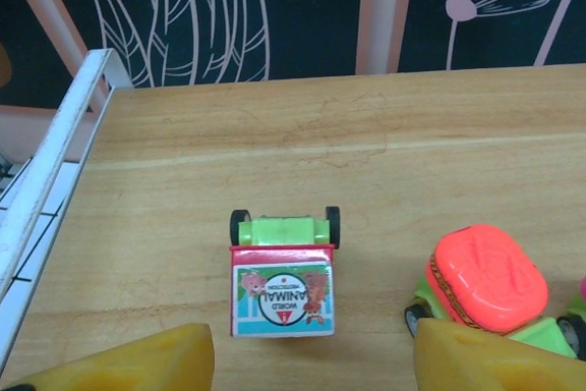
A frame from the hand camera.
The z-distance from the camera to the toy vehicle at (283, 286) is 10.0 cm.
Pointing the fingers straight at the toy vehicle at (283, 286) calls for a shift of 0.7 cm left and 0.7 cm up.
